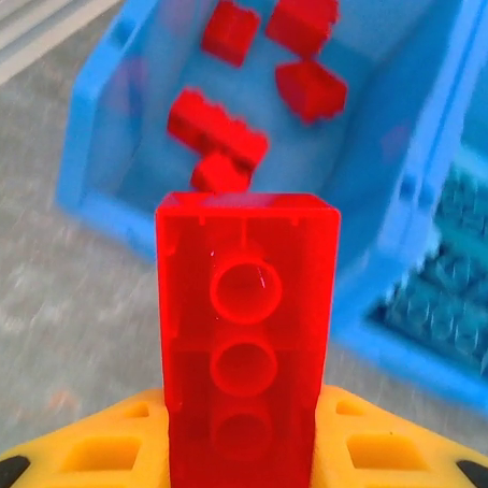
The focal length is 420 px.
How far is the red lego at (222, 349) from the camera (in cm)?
7.7
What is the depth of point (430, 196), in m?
0.19
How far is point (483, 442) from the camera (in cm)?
30.2
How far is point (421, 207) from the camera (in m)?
0.19
